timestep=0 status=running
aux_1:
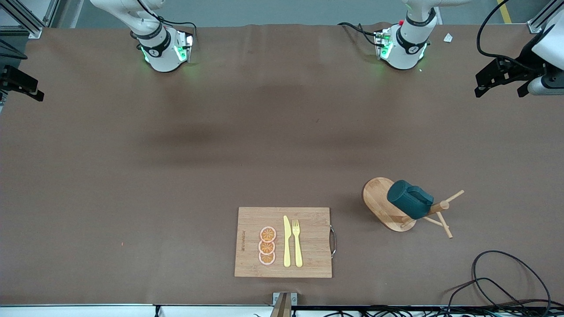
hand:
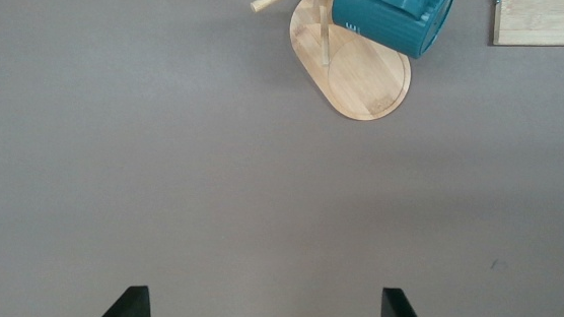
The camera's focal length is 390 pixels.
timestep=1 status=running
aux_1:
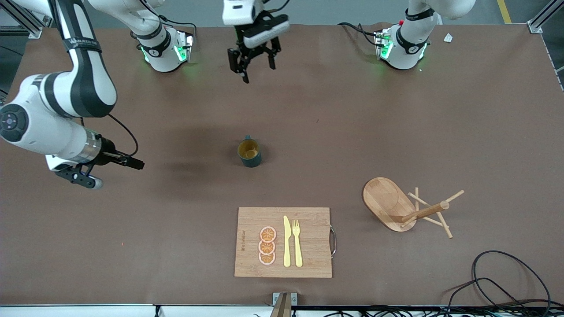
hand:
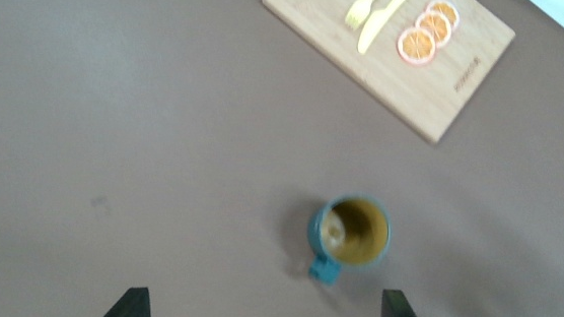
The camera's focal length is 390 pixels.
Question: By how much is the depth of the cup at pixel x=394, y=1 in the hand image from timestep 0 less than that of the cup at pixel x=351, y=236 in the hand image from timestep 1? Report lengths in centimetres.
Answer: 15 cm

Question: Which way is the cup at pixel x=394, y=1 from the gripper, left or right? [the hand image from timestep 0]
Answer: Right

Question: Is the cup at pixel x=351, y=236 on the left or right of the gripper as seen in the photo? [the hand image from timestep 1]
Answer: Right

